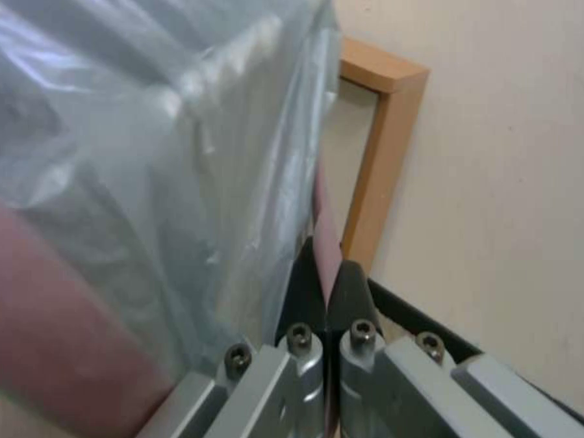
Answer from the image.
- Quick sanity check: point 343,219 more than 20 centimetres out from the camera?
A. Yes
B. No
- A
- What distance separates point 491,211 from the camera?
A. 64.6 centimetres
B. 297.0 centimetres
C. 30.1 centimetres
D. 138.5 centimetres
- A
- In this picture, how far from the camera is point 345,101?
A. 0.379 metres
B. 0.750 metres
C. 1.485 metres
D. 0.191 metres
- A
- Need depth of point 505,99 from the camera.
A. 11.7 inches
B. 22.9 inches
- B
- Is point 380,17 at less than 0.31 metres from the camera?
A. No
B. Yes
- A
